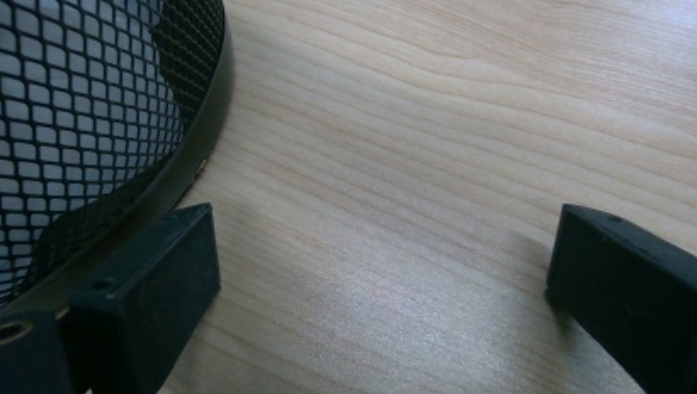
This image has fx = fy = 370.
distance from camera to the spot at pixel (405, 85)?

0.13 m

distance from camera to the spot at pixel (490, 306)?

0.10 m

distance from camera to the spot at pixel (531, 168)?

0.12 m

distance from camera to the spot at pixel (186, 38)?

0.09 m

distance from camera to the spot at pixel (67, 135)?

0.07 m

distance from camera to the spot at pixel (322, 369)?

0.09 m

